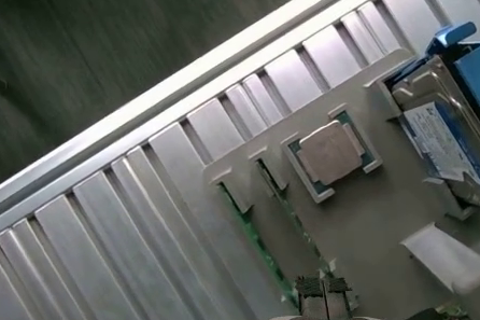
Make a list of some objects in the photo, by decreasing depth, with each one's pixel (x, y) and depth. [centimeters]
1. computer processor chip: [332, 152], 34.6 cm
2. green circuit board: [288, 291], 34.1 cm

